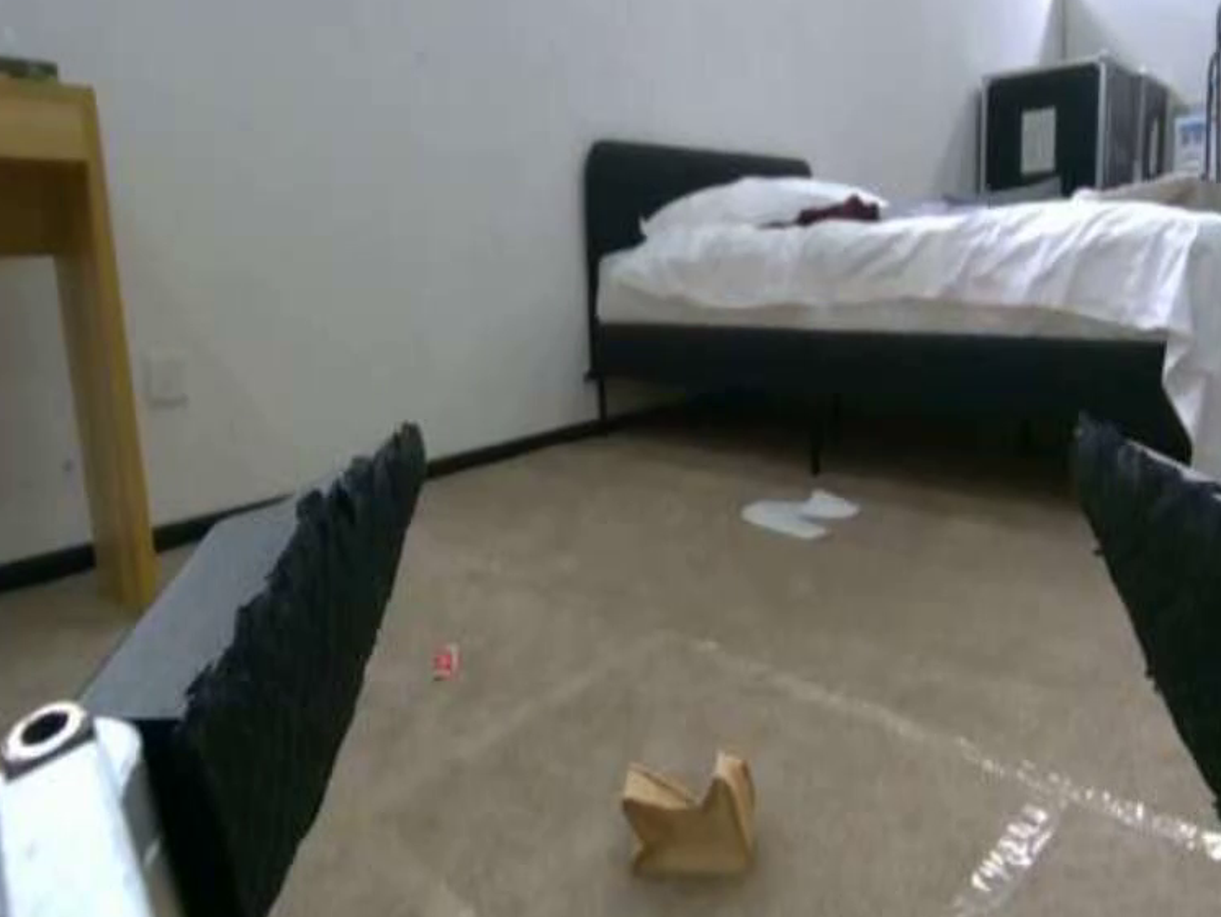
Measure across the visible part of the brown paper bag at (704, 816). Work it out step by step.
Physical span ≈ 14.2 cm
Endpoints: (627, 822), (754, 813)
Apparent span = sqrt((754 - 627)^2 + (822 - 813)^2) = 127 px
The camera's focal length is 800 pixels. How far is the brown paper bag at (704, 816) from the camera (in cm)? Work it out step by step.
Depth = focal length * physical span / apparent span = 800 * 14.2 / 127 = 89.4 cm
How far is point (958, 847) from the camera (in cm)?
89.4
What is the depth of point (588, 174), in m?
2.94
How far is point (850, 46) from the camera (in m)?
4.16
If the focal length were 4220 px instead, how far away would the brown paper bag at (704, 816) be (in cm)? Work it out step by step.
Depth = focal length * physical span / apparent span = 4220 * 14.2 / 127 = 471.8 cm
